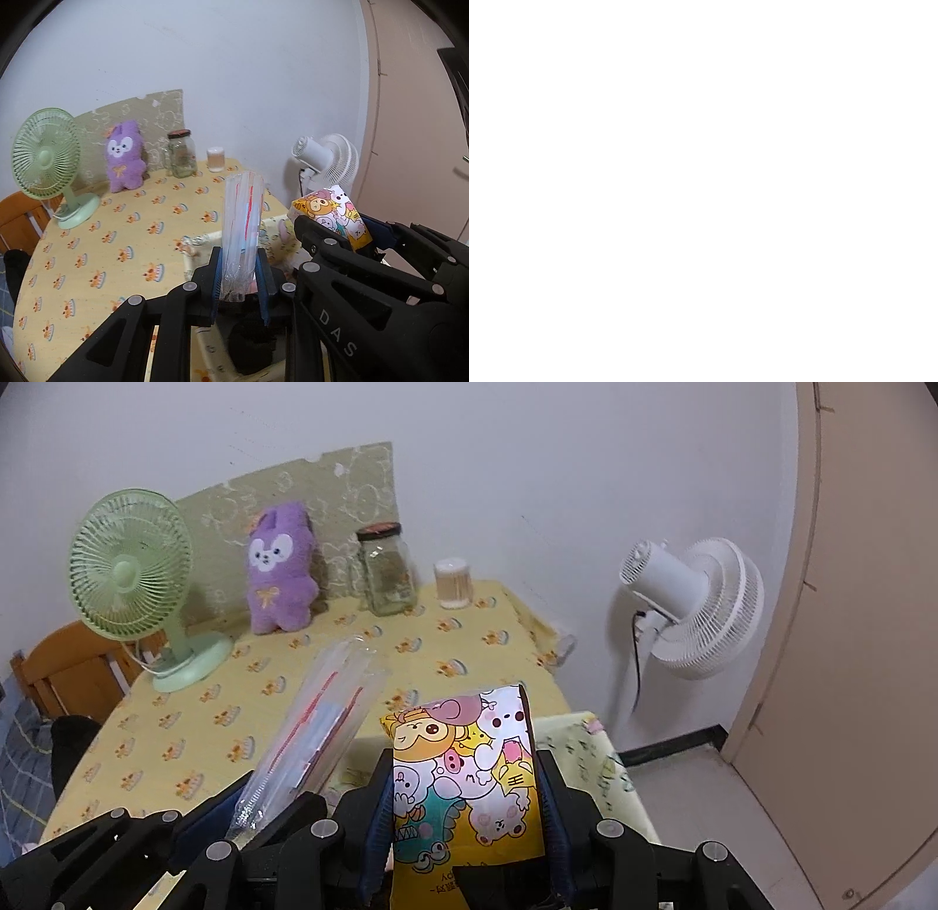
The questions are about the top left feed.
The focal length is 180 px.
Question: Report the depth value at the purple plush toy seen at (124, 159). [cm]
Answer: 45.7 centimetres or so.

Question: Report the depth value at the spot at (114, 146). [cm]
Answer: 44.5 centimetres or so.

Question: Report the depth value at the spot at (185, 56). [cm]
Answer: 43.7 centimetres or so.

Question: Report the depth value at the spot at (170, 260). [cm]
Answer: 28.5 centimetres or so.

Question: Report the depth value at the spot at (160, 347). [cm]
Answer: 4.0 centimetres or so.

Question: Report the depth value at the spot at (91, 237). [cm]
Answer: 31.9 centimetres or so.

